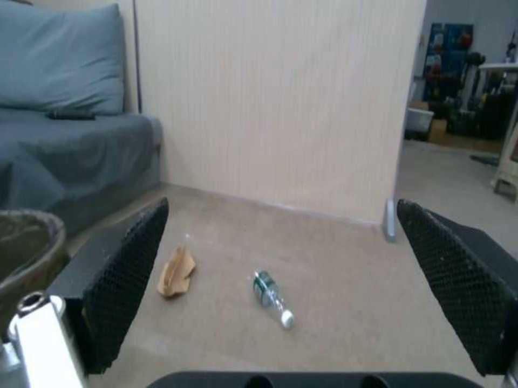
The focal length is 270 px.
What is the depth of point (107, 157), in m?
1.047
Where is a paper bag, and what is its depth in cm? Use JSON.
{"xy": [177, 272], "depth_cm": 80.7}
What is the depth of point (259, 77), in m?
1.228
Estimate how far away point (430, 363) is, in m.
0.606
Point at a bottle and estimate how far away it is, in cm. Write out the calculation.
Pixel: (272, 297)
Opposite edges: (262, 305), (280, 294)
Size in the image = √((280 − 262)² + (305 − 294)²) = 21 px
True size ≈ 5.6 cm
Distance from the camera = focal length × true size / size in the image = 270 × 5.6 / 21 = 72.0 cm
